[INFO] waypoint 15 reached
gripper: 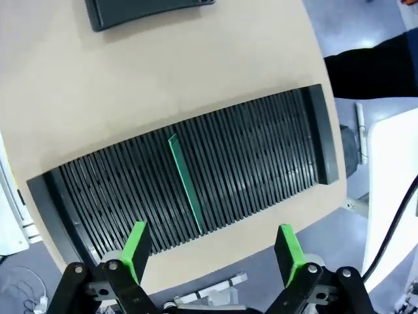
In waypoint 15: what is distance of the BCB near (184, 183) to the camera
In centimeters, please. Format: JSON {"answer_cm": 32.8}
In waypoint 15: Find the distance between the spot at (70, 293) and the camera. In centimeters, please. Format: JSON {"answer_cm": 7.7}
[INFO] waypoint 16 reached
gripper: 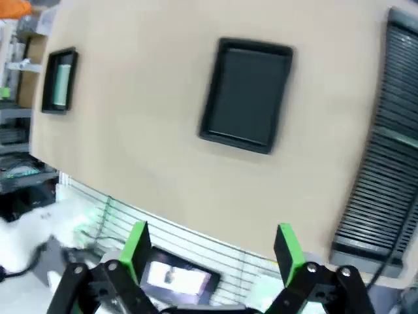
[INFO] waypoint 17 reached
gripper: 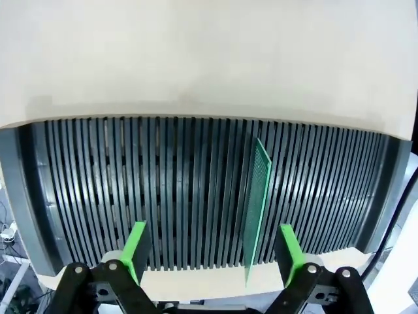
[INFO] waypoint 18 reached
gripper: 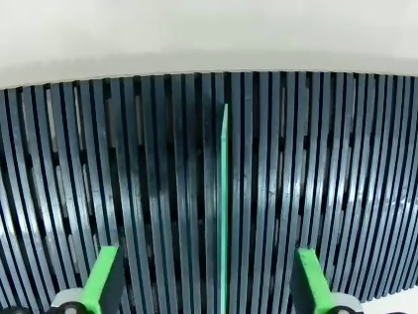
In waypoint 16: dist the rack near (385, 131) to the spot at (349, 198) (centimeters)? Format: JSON {"answer_cm": 13.8}
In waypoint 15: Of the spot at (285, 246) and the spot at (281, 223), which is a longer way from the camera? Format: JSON {"answer": "spot at (281, 223)"}
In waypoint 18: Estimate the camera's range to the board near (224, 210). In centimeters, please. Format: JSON {"answer_cm": 19.9}
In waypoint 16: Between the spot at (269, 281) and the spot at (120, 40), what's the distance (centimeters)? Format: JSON {"answer_cm": 73.4}
